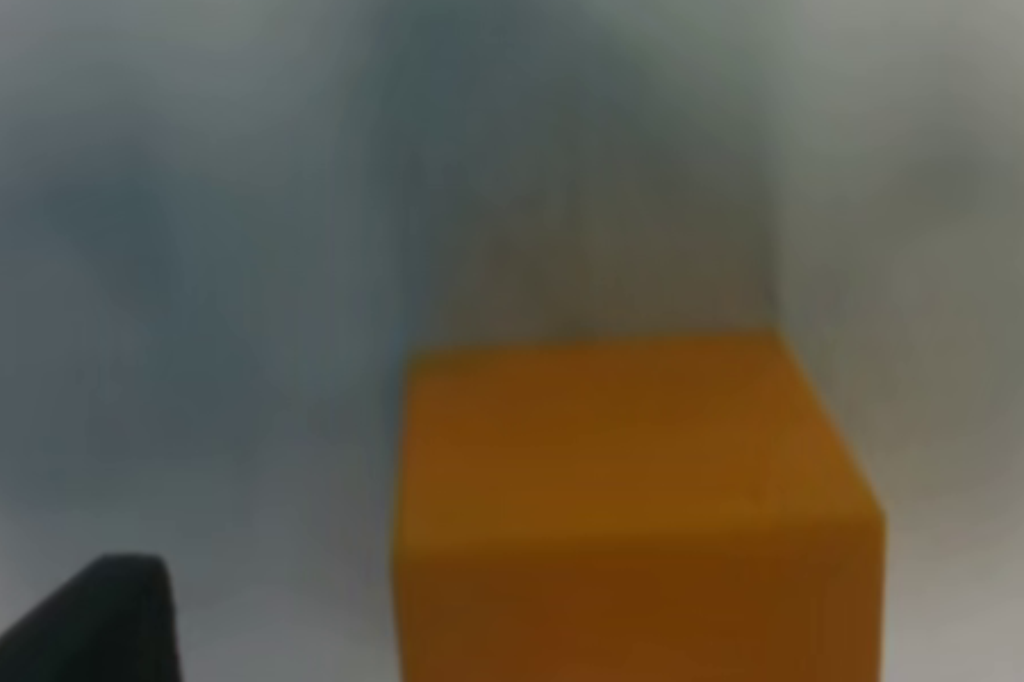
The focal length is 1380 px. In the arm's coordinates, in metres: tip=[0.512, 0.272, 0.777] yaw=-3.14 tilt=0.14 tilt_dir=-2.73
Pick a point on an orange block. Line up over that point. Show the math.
Orange block: at (729, 642)
Spot straight below the gripper: (626, 599)
Gap right in the image ≈ 0.007 m
Gap up in the image ≈ 0.002 m
Image right, in the arm's axes = (cos(yaw), sin(yaw)) = (cos(-3.14), sin(-3.14)) = (-1.000, -0.002)
Image up, in the arm's axes = (-sin(yaw), cos(yaw)) = (0.002, -1.000)
Move = gap right · image right + gap up · image up = 0.007 · (-1.000, -0.002) + 0.002 · (0.002, -1.000) = (-0.007, -0.002) m
Target = tip + move = (0.512, 0.272) + (-0.007, -0.002) = (0.505, 0.270) m
Distance to move = √((-0.007)² + (-0.002)²) = 0.007 m
Lined up to begin with (within 0.02 m)? 0.007 < 0.02, so yes
